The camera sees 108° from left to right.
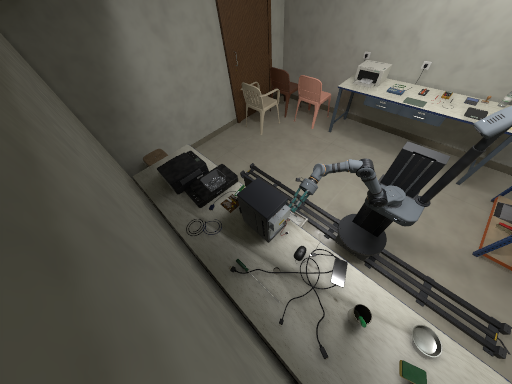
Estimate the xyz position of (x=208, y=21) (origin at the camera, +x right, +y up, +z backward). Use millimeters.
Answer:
(-614, 2204, -2426)

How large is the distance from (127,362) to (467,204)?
3.31 meters

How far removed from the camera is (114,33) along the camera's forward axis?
1.89 meters

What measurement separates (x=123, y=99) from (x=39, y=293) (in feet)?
9.18

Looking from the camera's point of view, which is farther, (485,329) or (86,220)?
(485,329)

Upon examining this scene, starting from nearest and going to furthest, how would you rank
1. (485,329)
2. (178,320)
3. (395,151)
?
(178,320), (485,329), (395,151)

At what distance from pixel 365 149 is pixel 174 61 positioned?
2.97 metres

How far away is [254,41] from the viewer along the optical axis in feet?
9.85

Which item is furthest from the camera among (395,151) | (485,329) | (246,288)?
(395,151)

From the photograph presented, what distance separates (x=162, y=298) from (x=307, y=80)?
10.975ft

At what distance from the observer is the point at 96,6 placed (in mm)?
1720

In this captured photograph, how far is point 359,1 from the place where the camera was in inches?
95.83

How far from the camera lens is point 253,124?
11.833 ft

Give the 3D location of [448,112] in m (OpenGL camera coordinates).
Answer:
(2.133, 0.881, -2.080)

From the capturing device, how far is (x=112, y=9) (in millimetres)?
1798

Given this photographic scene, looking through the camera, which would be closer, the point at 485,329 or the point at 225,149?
the point at 485,329

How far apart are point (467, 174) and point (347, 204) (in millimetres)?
1445

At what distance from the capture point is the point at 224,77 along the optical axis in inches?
117.94

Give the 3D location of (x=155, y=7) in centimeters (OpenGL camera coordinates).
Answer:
(-107.3, 196.9, -200.3)

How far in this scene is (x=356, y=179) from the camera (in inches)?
101.33

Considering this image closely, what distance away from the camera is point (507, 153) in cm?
231.6

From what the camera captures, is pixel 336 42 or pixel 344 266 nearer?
pixel 344 266

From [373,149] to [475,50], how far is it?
135.4 centimetres
